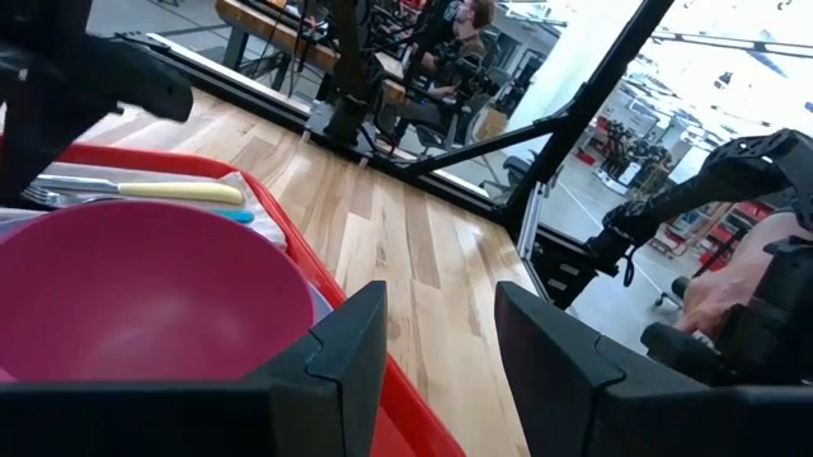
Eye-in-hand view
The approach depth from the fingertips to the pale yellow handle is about 0.28m.
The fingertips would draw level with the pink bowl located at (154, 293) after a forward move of 0.14m.
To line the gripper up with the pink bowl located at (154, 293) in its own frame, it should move 0.18m to the left and 0.07m down.
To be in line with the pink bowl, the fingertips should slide 0.18m to the left.
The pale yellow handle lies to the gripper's left.
